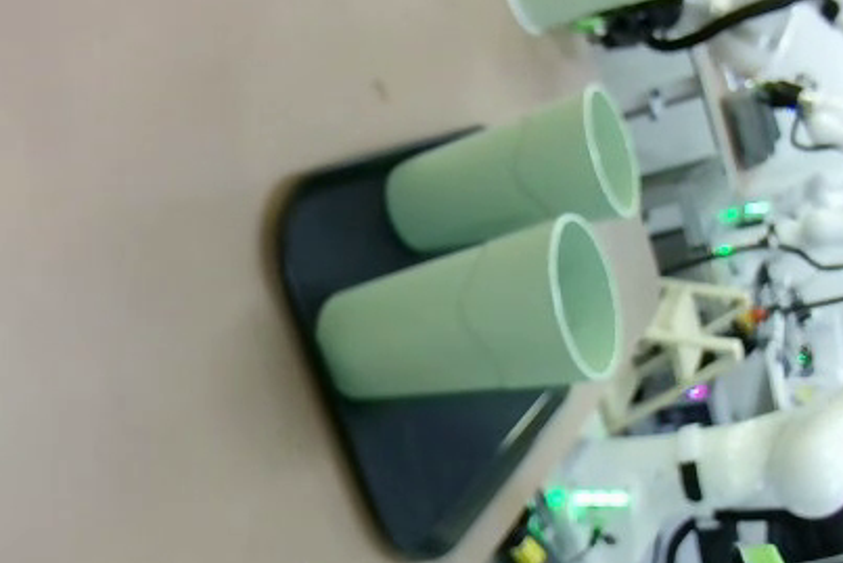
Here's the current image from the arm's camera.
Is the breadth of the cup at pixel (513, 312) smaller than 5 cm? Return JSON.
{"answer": false}
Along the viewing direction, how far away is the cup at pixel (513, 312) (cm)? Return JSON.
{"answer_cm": 36.7}
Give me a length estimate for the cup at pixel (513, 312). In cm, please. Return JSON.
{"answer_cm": 17.0}
